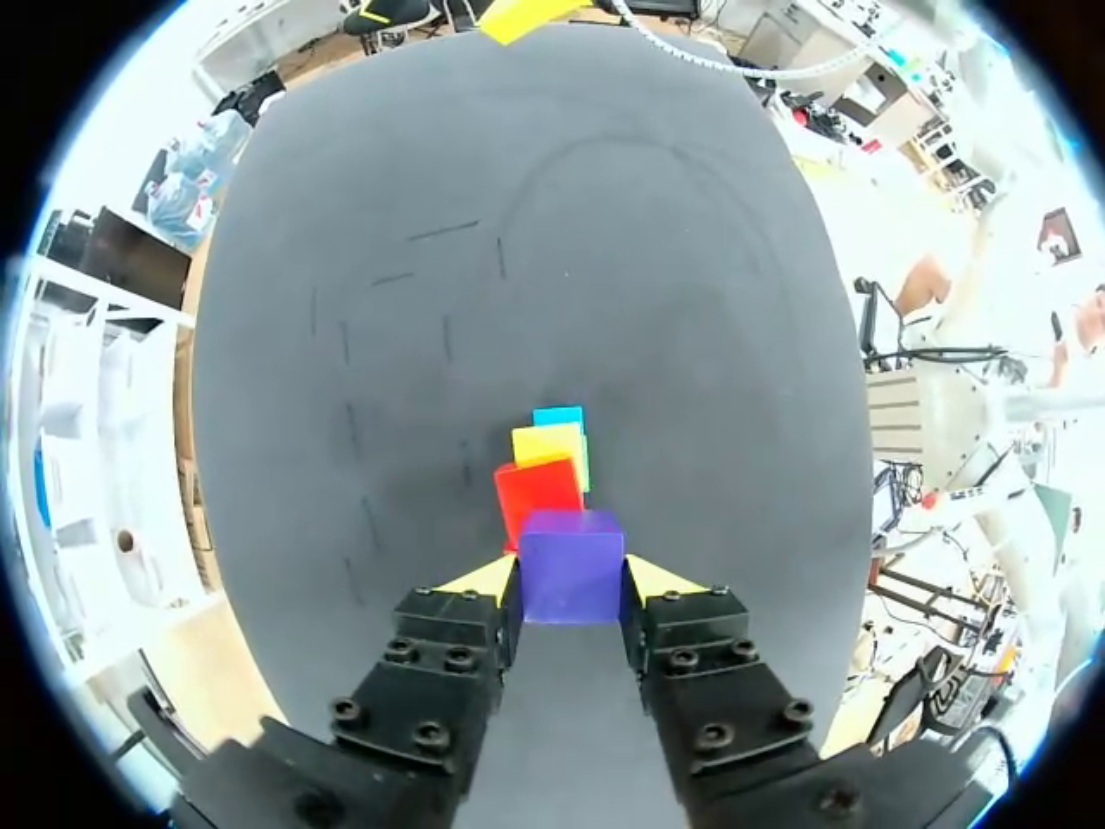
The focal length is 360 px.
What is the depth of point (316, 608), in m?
0.226
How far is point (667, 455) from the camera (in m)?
0.256
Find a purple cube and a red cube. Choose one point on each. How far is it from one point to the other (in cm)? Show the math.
Purple cube: pixel (570, 567), depth ≈ 9.2 cm
Red cube: pixel (539, 498), depth ≈ 13.0 cm
Gap across the image ≈ 1.6 cm
Depth gap = 13.0 − 9.2 = 3.8 cm
Straight-line distance = √(gap across the image² + depth gap²) = √(1.6² + 3.8²) = 4.1 cm
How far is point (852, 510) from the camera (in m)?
0.271
